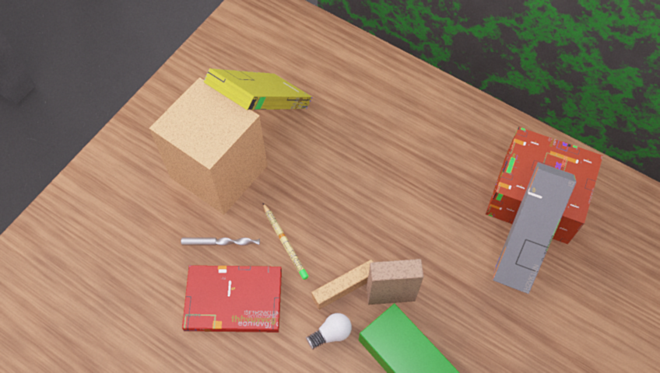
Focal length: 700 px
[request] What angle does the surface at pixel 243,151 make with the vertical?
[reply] 0 degrees
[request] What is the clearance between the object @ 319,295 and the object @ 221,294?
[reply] 35 mm
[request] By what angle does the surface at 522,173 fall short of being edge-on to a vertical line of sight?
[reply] 90 degrees
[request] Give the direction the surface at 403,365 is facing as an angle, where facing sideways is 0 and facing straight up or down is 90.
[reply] 90 degrees
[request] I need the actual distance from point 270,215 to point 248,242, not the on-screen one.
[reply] 41 mm
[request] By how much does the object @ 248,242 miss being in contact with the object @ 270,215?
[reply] 20 mm
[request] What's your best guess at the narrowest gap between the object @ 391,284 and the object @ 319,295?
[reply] 4 mm
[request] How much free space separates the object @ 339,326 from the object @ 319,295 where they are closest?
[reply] 16 mm
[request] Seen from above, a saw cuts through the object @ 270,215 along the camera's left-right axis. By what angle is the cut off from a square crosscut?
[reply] 29 degrees
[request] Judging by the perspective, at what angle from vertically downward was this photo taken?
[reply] 27 degrees
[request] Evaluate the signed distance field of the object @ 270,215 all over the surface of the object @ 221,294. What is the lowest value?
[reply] 15 mm
